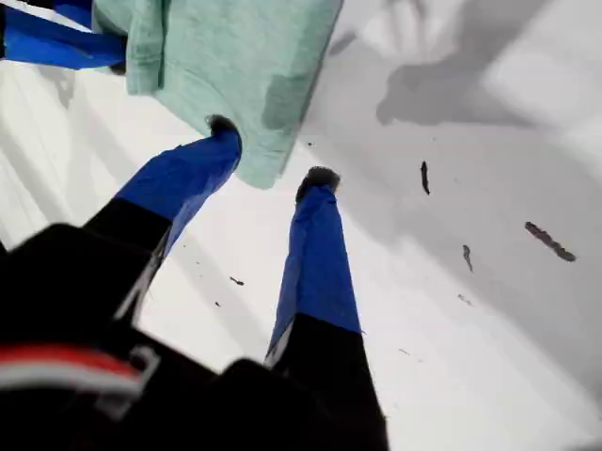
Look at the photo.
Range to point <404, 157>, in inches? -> 7.9
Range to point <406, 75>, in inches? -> 7.2
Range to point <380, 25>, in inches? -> 7.2
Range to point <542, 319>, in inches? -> 7.3
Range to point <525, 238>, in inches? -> 7.0
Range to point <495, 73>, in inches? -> 6.3
